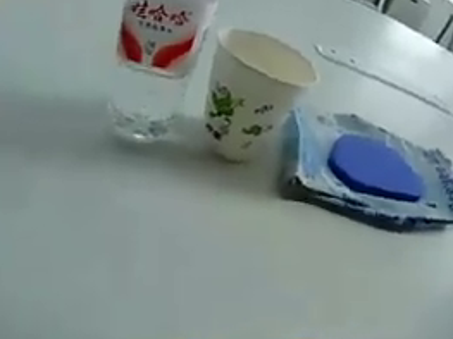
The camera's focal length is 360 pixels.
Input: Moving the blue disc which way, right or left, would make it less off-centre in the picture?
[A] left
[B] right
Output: A
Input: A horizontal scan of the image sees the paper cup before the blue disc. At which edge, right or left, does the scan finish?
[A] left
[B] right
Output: B
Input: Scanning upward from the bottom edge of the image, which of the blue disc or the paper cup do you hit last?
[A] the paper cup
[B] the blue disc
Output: A
